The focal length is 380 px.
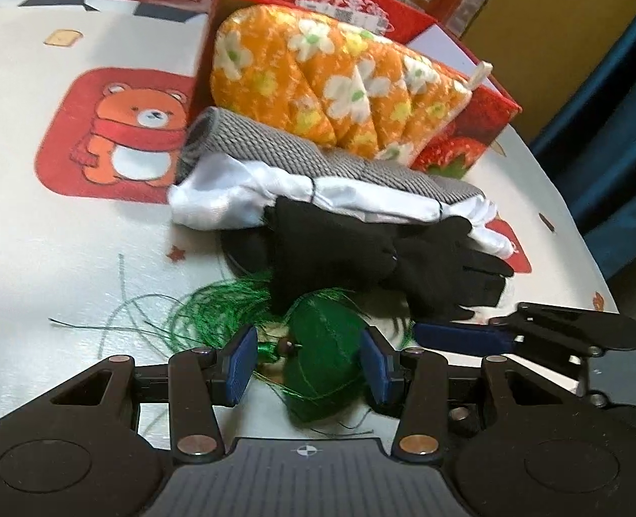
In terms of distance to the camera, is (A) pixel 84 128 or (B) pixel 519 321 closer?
(B) pixel 519 321

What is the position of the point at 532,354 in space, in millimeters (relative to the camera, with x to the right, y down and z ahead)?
(117, 53, 177)

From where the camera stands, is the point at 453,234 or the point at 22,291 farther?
the point at 453,234

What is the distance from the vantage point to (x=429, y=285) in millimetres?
228

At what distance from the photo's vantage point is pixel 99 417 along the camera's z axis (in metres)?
0.064

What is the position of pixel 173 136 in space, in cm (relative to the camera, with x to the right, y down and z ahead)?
(-11.9, -10.0, 28.2)

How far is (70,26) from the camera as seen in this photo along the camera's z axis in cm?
31.6

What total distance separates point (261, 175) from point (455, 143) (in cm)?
22.9

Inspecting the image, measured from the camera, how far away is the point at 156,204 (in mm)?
240

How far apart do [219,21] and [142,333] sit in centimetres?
21.2

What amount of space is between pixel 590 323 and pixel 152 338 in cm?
24.8

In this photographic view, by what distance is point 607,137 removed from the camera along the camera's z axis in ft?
1.664

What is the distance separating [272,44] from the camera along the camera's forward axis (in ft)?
0.665

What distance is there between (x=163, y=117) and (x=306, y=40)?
0.153 meters

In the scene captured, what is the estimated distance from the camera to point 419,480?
0.168 ft

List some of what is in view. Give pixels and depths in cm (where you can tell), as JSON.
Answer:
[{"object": "orange flowered oven mitt", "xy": [340, 81], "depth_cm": 23.8}, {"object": "long green tassel", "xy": [319, 352]}, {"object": "grey knit cloth", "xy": [264, 145], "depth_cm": 22.8}, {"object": "black glove", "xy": [379, 251], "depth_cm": 22.1}, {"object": "red strawberry-print box", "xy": [465, 126], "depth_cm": 33.4}, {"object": "white cloth", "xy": [233, 187], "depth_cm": 21.7}]

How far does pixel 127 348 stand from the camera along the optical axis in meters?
0.181

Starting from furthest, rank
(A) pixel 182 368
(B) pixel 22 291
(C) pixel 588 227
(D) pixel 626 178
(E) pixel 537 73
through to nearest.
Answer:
(E) pixel 537 73 > (C) pixel 588 227 > (D) pixel 626 178 > (B) pixel 22 291 > (A) pixel 182 368
